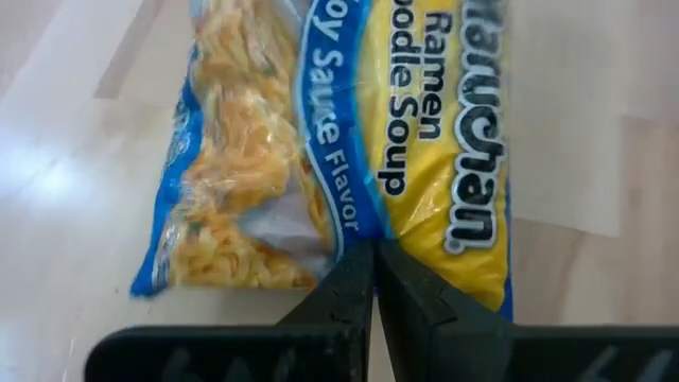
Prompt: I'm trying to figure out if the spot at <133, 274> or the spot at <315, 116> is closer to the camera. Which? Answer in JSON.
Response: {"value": "spot at <315, 116>"}

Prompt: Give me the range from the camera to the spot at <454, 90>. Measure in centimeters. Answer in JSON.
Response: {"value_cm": 9.5}

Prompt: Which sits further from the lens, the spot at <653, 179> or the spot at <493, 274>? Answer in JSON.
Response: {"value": "spot at <653, 179>"}

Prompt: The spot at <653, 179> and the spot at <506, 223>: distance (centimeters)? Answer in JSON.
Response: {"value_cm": 7.1}

